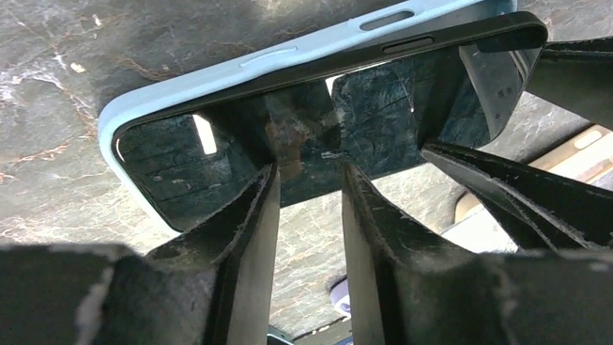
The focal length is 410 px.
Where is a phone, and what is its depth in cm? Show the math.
Position in the image: (354, 107)
Edge pixels: (134, 183), (534, 60)
Apparent span = sqrt((534 - 134)^2 + (183 - 60)^2) = 418 px
Actual span ≈ 14.0 cm
Distance = focal length * actual span / apparent span = 410 * 14.0 / 418 = 13.7 cm
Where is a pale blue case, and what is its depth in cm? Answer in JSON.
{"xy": [436, 8], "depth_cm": 13.4}
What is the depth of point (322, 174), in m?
0.159
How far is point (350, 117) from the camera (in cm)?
13.9
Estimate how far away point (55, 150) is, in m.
0.128
